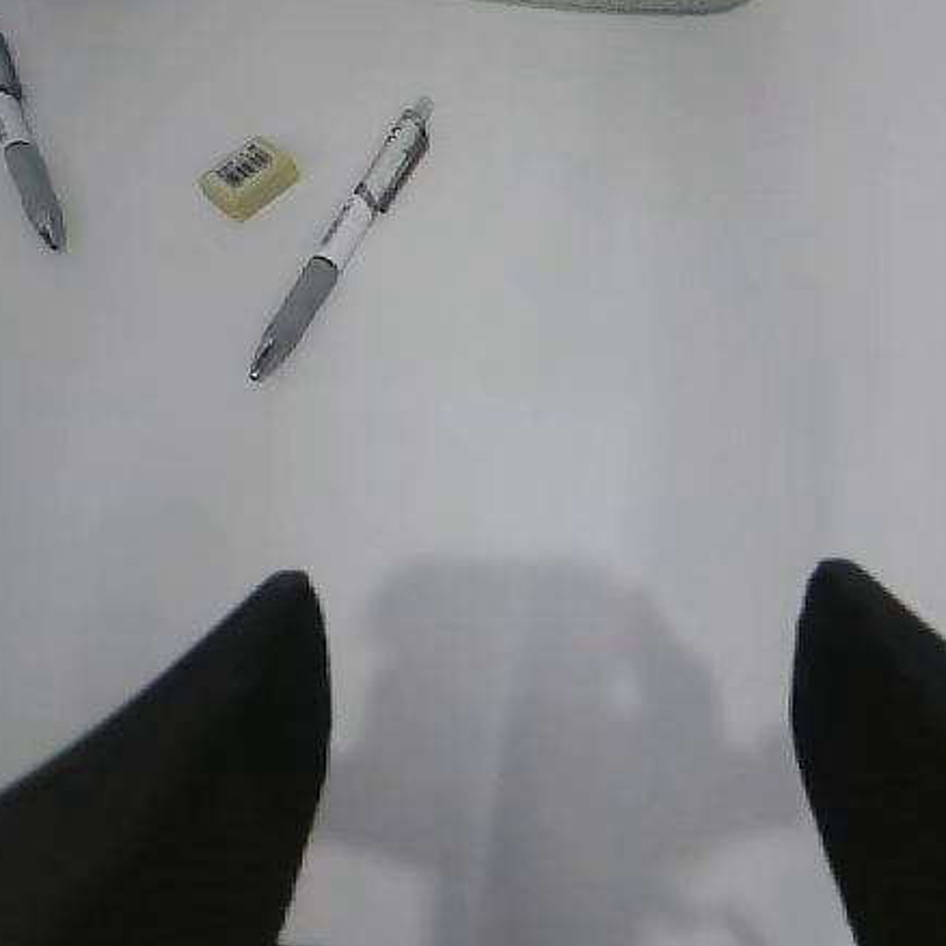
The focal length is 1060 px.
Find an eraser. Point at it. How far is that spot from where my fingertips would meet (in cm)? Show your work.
Where the fingertips would meet: at (566, 644), depth ~ 12.1 cm
Eraser: at (251, 173), depth ~ 41.5 cm
Forward = object depth - fingertip depth = 41.5 - 12.1 = 29.4 cm
Right of the fingertips ~ -12.5 cm
Down from the fingertips ~ -12.2 cm
Total distance = sqrt(forward**2 + right**2 + down**2) = sqrt(29.4**2 + (-12.5)**2 + (-12.2)**2) = 34.2 cm
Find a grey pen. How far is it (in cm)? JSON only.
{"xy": [340, 236], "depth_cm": 40.4}
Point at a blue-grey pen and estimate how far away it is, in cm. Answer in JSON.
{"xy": [11, 126], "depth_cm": 42.8}
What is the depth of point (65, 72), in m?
0.454
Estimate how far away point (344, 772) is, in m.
0.319
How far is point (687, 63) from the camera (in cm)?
46.1
